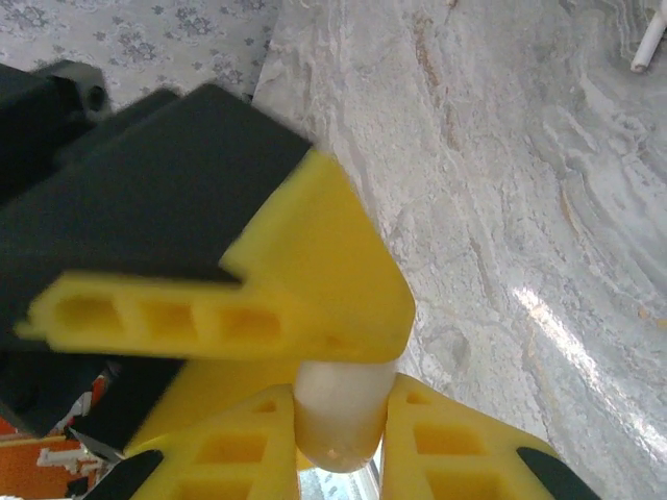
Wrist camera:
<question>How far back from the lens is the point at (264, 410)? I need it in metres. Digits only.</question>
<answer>0.079</answer>
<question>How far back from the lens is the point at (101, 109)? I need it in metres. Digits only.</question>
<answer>0.095</answer>
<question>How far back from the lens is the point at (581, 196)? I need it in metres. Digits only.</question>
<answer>0.192</answer>
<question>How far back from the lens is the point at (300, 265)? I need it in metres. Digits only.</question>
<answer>0.065</answer>
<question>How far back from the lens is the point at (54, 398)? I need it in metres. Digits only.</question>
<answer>0.101</answer>
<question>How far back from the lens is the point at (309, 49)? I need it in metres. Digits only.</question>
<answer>0.462</answer>
